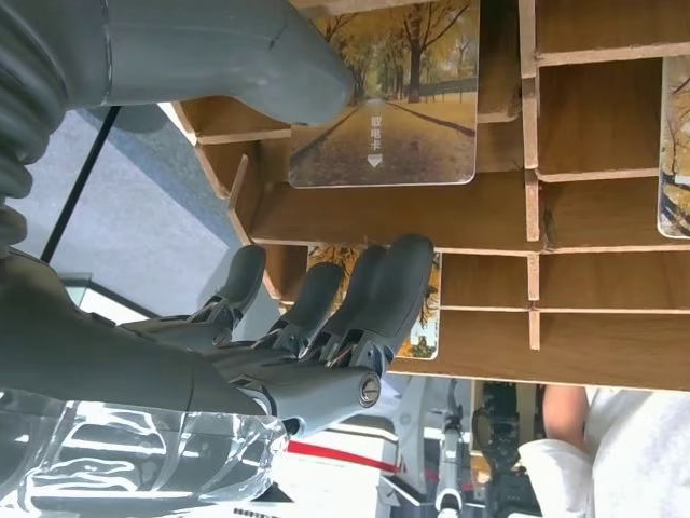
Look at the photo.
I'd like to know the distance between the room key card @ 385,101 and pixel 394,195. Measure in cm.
4.5 centimeters.

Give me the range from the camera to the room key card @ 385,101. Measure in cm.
13.5 centimeters.

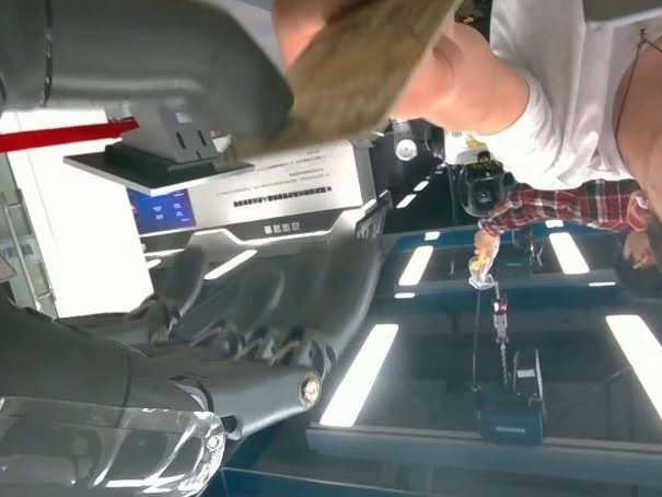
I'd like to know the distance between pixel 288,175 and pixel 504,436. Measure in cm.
361.9 centimeters.

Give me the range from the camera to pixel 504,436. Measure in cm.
217.3 centimeters.

